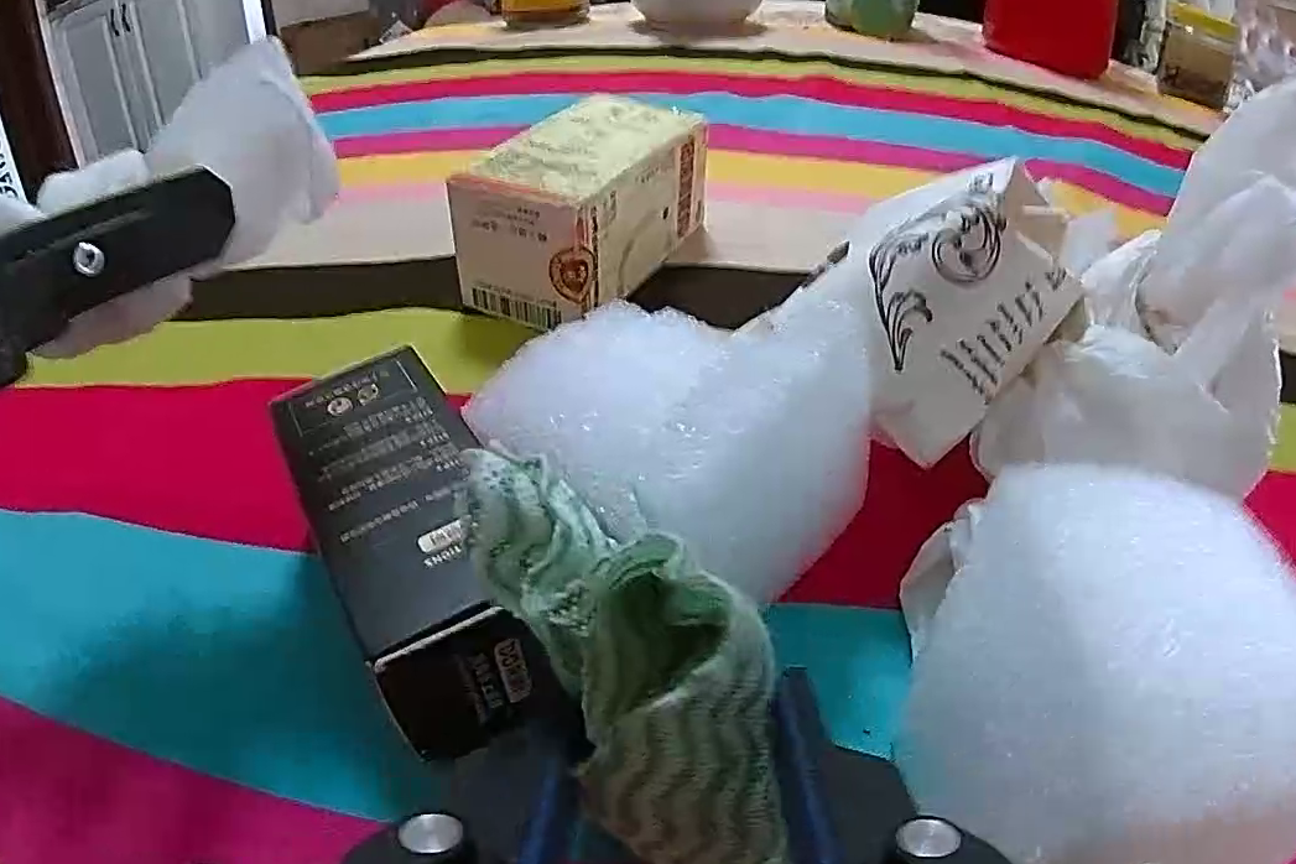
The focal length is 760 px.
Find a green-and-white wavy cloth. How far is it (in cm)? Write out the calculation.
Location: (669, 678)
Edge pixels: (583, 725), (771, 641)
Apparent span = √((771 − 583)² + (725 − 641)²) = 206 px
Actual span ≈ 2.9 cm
Distance from the camera = focal length × actual span / apparent span = 760 × 2.9 / 206 = 10.7 cm
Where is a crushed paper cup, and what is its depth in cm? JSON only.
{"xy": [966, 306], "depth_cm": 13.8}
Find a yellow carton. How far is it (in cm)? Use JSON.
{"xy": [581, 209], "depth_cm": 21.1}
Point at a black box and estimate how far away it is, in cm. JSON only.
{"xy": [410, 531], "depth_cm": 13.2}
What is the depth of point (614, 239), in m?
0.236
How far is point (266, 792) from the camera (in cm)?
13.4
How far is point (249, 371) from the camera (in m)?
0.235
